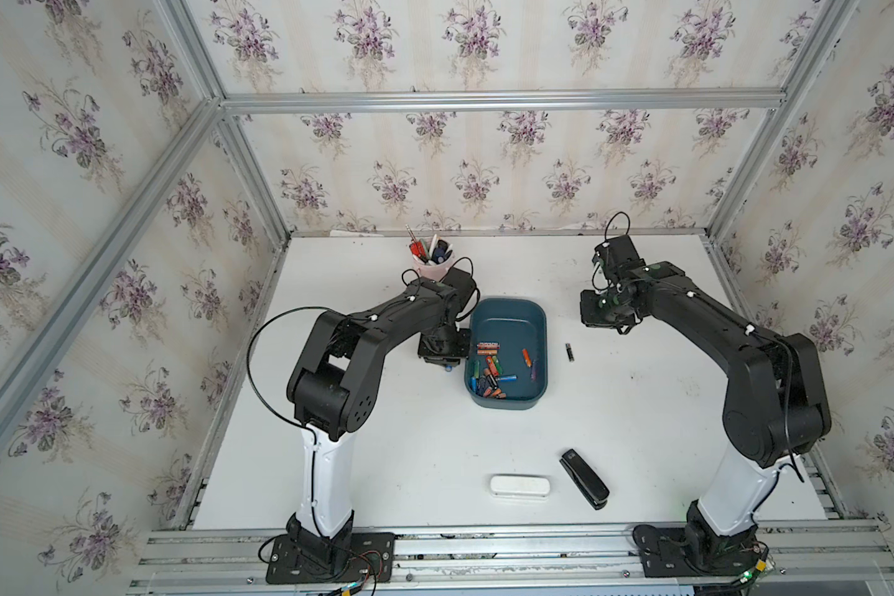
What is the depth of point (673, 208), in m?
1.231
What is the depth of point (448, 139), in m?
1.068
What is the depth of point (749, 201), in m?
1.144
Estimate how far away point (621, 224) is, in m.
1.269
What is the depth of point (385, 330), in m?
0.574
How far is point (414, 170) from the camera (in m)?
1.129
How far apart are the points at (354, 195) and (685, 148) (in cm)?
83.3
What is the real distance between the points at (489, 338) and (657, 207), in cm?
59.7
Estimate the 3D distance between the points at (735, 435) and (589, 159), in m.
0.757
